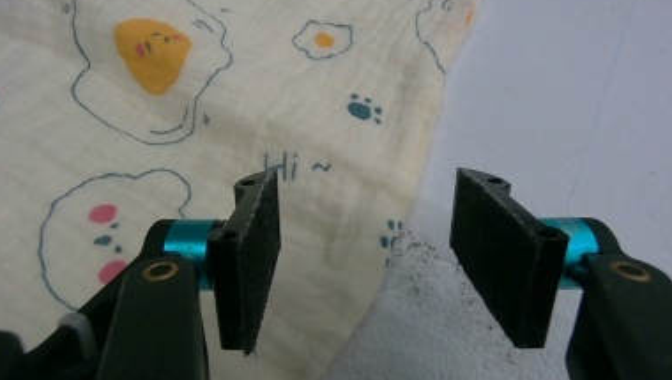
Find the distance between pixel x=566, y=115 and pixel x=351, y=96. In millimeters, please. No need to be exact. 93 millimeters.
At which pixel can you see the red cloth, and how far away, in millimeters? Red cloth not visible.
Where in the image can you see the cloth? x=218, y=87
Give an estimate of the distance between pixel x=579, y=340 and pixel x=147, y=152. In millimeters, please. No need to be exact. 144 millimeters.
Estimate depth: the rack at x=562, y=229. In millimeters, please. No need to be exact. No rack in this image.
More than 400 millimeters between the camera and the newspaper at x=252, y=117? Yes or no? Newspaper not found.
